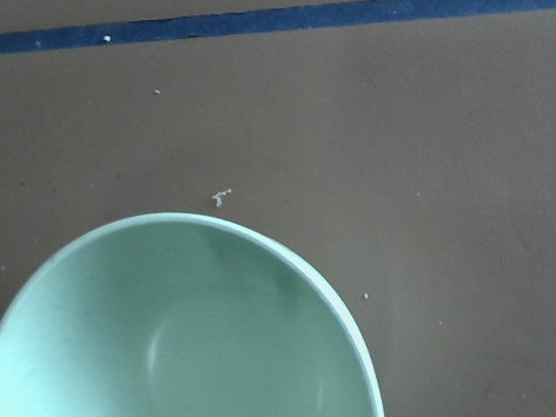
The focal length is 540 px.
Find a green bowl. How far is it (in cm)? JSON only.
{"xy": [166, 318], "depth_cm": 22.0}
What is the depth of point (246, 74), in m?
0.233
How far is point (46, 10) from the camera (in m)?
0.251
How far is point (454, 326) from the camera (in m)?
0.212
